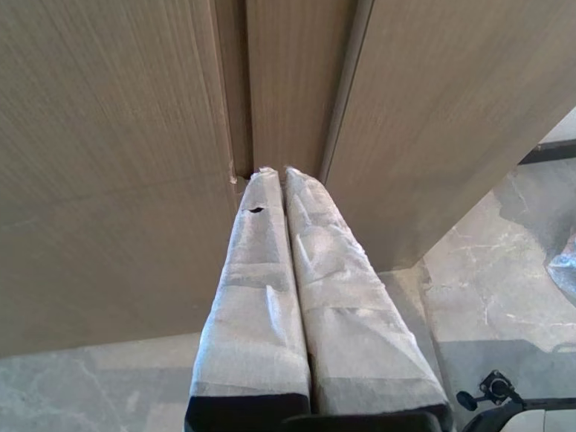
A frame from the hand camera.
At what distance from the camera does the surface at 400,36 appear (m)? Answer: 0.270
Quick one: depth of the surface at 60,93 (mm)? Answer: 190
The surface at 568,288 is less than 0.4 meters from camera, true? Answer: no
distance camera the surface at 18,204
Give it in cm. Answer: 26.8
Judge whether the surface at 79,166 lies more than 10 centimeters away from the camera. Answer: yes
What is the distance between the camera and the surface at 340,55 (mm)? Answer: 280
